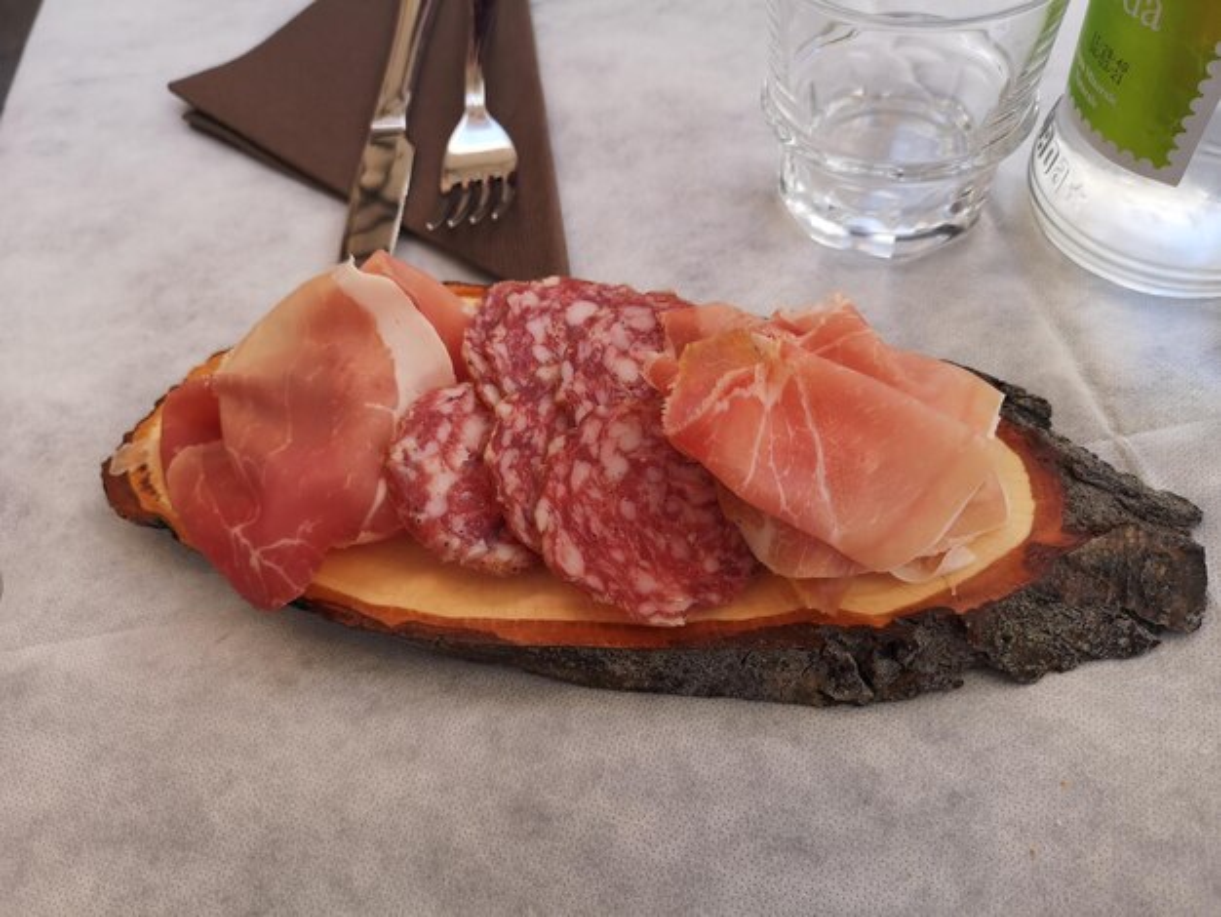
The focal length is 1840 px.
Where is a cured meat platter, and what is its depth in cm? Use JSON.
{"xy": [679, 553], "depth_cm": 53.3}
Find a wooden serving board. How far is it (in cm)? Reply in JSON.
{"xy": [773, 646], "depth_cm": 53.8}
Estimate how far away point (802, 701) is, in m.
0.554
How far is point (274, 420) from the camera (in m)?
0.568
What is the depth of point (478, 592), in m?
0.552
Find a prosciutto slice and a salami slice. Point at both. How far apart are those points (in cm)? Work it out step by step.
Prosciutto slice: at (299, 432), depth: about 56.3 cm
Salami slice: at (539, 330), depth: about 56.5 cm
Difference in the image plane: about 8.0 cm
Depth difference = 56.5 - 56.3 = 0.2 cm
Total distance = sqrt(difference in the image plane^2 + depth difference^2) = sqrt(8.0^2 + 0.2^2) = 8.0 cm
